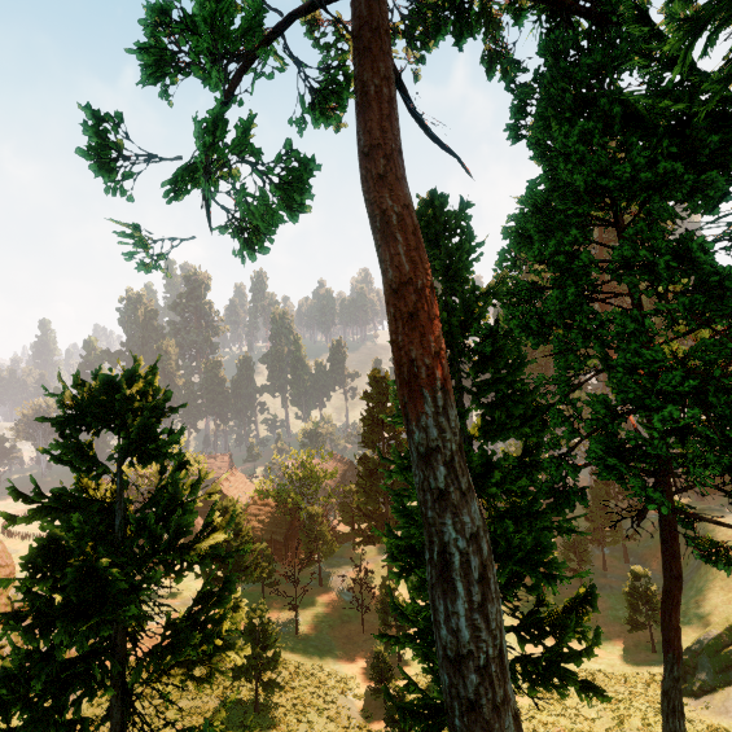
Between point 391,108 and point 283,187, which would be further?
point 283,187

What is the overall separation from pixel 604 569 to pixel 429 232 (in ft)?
152

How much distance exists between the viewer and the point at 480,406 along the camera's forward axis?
1520 centimetres

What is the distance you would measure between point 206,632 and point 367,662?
2567cm

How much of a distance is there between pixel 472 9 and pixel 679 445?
19.2 meters

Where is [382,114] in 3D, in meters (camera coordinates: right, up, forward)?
(0.40, 6.09, 9.97)

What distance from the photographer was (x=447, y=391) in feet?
29.0

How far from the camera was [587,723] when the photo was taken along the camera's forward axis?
2414cm

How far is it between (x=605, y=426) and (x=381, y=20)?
13.6 meters

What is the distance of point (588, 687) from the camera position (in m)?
12.6

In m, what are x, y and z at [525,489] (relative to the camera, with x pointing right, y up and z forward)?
(5.57, -4.32, 14.85)

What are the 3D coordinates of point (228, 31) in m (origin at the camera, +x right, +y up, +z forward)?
(-3.44, 8.34, 10.09)

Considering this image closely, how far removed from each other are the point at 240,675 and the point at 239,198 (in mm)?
26021

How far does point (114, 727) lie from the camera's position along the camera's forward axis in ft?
42.0

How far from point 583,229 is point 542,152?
10.3ft

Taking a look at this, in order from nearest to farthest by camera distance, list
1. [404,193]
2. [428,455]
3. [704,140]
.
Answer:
[428,455], [404,193], [704,140]

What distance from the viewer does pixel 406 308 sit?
8.88 metres

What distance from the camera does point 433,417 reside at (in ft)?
27.8

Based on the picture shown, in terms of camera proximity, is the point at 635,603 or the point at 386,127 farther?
the point at 635,603

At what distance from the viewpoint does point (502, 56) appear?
19.9 meters

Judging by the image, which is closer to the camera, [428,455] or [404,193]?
[428,455]

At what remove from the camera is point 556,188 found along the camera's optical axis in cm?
1498

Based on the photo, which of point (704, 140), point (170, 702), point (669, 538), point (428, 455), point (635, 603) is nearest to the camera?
point (428, 455)
